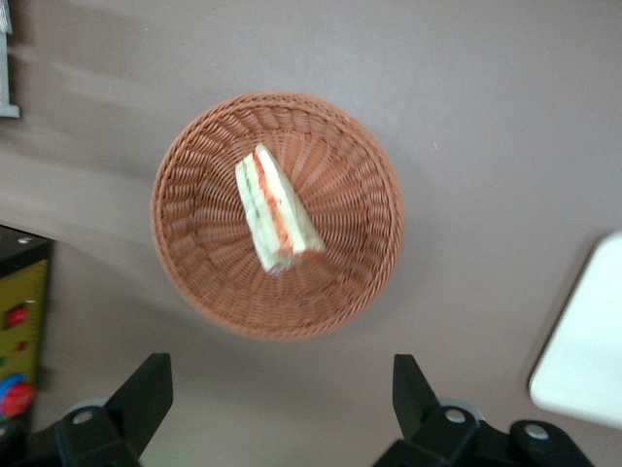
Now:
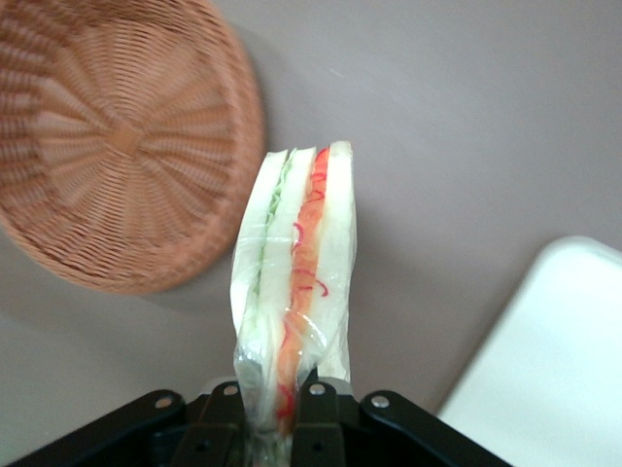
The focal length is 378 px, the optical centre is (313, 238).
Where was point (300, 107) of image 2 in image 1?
[410, 173]
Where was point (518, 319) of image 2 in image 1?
[585, 295]
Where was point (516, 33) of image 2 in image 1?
[563, 98]
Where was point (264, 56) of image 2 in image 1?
[378, 140]
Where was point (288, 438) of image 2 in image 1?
moved
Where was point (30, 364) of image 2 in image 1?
[202, 406]
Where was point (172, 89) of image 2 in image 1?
[312, 177]
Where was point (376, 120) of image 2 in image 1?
[468, 173]
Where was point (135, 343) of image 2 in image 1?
[292, 372]
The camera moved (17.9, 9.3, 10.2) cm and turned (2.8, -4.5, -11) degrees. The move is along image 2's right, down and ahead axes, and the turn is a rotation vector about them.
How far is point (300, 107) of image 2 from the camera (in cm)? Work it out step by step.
Match in image 1: (410, 173)
Lens distortion: small
With the camera's turn undone = (410, 173) rotated by (-2.8, 4.5, 11) degrees = (451, 213)
Shift in x = 451 - 300 = 151 px
Pixels from centre = 451 - 313 = 138 px
Depth = (focal length * move right - pixels from centre * move ahead) / shift = (378 * 17.9 - 138 * 10.2) / 151 = (6766.2 - 1407.6) / 151 = 5358.6 / 151 = 35.5 cm
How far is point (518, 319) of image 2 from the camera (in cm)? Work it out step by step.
Match in image 1: (585, 295)
Lens distortion: small
With the camera's turn undone = (585, 295) rotated by (-2.8, 4.5, 11) degrees = (617, 376)
Shift in x = 617 - 518 = 99 px
Pixels from centre = 617 - 313 = 304 px
Depth = (focal length * move right - pixels from centre * move ahead) / shift = (378 * 17.9 - 304 * 10.2) / 99 = (6766.2 - 3100.8) / 99 = 3665.4 / 99 = 37.0 cm
